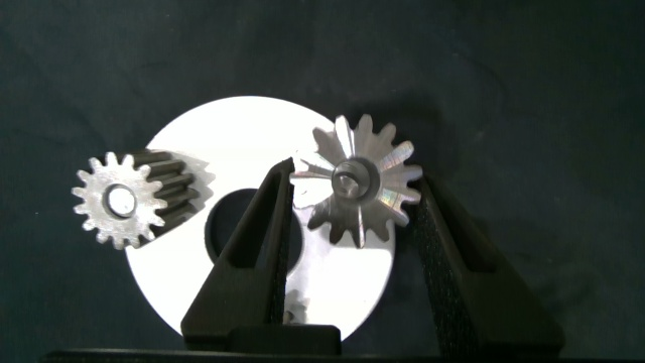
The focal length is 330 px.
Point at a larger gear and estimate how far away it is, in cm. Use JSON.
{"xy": [357, 161], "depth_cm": 10.5}
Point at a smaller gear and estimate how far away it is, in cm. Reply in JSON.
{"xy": [135, 195], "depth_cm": 13.6}
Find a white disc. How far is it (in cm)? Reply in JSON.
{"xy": [236, 135], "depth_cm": 15.4}
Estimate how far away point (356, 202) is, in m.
0.105
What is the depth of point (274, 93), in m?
0.159
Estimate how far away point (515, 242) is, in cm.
16.1
